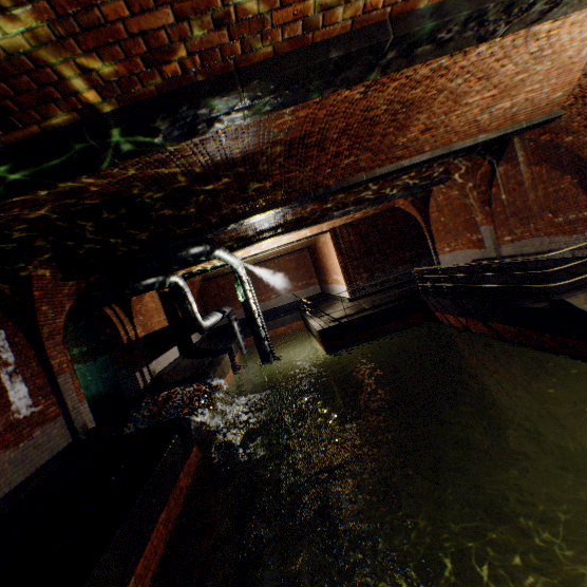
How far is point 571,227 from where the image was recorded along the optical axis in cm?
1009

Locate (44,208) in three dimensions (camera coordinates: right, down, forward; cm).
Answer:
(-349, -118, 465)

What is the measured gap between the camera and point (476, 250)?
14691 millimetres

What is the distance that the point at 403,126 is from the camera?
6436 mm

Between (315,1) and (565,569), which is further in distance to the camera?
(565,569)

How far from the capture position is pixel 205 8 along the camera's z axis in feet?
7.22

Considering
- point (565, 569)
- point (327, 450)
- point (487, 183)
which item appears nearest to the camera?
point (565, 569)

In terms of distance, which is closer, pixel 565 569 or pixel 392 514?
pixel 565 569

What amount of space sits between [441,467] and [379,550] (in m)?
3.87

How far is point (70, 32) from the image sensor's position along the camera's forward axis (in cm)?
204

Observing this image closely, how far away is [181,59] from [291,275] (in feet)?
82.8

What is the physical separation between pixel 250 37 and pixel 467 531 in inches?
456

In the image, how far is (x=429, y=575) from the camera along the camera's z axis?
807 cm

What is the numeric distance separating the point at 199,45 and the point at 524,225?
495 inches

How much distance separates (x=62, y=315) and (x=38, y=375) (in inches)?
59.8

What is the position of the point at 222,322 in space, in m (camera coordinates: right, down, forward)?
(-5.89, 2.44, 27.44)

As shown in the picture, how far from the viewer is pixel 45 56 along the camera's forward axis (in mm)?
2116

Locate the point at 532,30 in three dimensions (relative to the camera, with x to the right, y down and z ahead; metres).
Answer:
(2.79, -3.07, 4.22)

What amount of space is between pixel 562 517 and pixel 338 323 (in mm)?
9499

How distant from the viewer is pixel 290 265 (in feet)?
90.7

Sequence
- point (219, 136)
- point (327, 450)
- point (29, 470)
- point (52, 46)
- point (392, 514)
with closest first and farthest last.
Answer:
point (52, 46) < point (219, 136) < point (29, 470) < point (392, 514) < point (327, 450)

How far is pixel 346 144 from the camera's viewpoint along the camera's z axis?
634 centimetres

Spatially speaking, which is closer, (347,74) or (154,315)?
(347,74)
